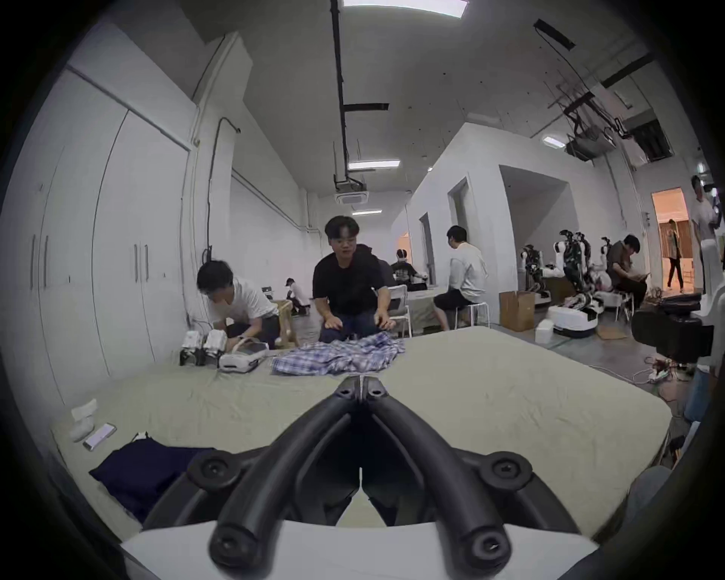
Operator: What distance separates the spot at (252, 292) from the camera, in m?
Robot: Close to 1.301 m.
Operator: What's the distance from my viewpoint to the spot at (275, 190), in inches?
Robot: Around 237.0 in.
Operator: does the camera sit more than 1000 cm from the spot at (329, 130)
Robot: nope
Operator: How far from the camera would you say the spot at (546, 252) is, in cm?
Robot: It's about 355.1 cm away.
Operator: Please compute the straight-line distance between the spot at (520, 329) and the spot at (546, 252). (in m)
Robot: Straight line: 2.844 m.
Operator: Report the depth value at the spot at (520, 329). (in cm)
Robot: Its depth is about 215.9 cm.
